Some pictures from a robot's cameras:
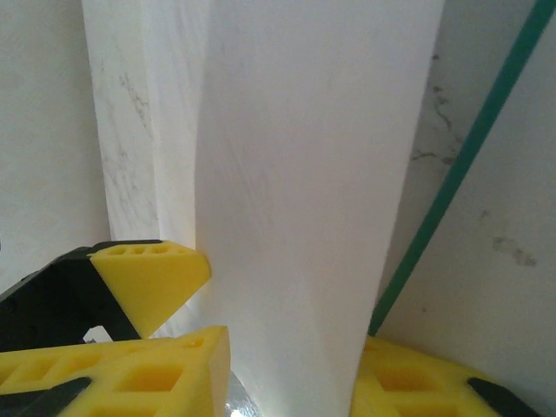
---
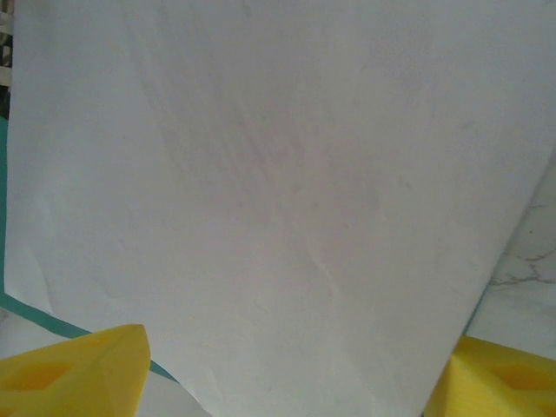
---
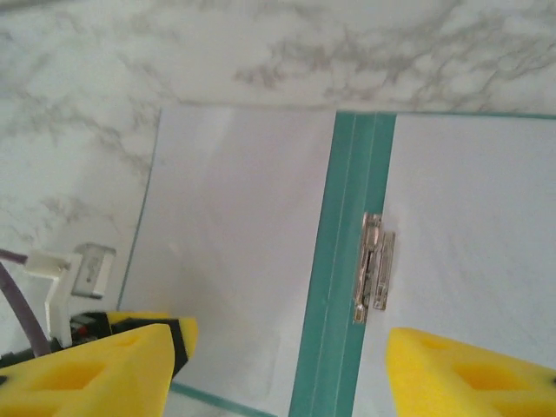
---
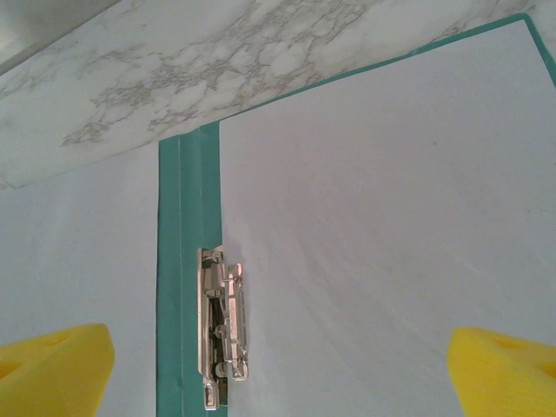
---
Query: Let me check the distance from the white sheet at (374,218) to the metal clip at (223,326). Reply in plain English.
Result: Best guess: 11.6 cm.
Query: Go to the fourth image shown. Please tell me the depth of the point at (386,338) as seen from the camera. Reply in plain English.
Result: 18.2 cm.
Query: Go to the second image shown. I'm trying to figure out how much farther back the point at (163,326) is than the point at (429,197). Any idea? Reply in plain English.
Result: The gap is 4.5 cm.
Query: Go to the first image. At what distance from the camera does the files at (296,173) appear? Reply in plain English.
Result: Approximately 10.7 cm.
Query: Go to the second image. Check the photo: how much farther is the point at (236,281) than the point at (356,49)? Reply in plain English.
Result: I'd say 3.2 cm.
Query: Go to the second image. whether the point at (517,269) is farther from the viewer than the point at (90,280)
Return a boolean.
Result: false
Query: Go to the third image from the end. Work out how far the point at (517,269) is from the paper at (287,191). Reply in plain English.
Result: 8.8 cm or so.
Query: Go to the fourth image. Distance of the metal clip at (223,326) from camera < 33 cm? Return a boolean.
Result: true
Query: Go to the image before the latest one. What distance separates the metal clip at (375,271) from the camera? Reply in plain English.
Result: Roughly 30.8 cm from the viewpoint.
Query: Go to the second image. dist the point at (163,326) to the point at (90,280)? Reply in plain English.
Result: Around 4.5 cm, point to point.
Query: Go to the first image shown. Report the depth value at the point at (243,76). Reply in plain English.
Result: I'd estimate 12.1 cm.
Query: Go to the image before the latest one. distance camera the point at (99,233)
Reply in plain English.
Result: About 41.5 cm from the camera.
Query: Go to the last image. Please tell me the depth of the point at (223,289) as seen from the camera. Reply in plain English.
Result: That's 22.6 cm.
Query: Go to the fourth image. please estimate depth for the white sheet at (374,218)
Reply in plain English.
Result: Somewhere near 20.5 cm.
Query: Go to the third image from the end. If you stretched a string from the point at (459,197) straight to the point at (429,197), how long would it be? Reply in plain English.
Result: Looks like 1.0 cm.
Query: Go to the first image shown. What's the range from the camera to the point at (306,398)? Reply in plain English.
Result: Somewhere near 12.4 cm.
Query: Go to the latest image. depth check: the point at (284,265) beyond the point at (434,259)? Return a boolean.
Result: true
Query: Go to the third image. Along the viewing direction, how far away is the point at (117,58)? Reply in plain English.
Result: About 47.9 cm from the camera.
